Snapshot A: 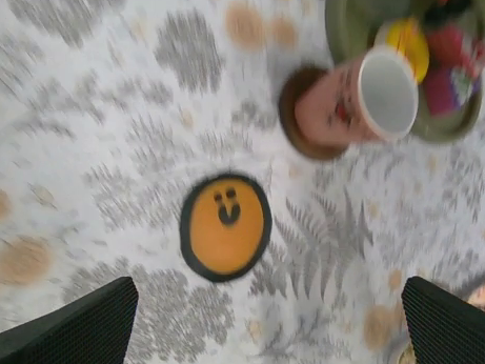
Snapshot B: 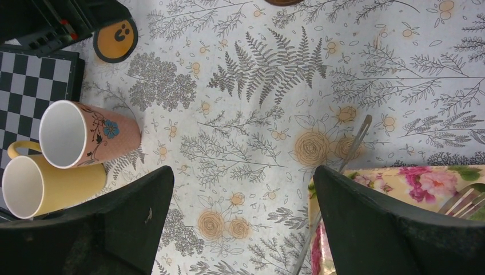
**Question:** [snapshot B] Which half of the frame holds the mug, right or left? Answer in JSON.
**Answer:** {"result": "left"}

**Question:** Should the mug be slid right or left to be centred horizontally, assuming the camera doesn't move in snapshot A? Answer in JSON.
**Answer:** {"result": "left"}

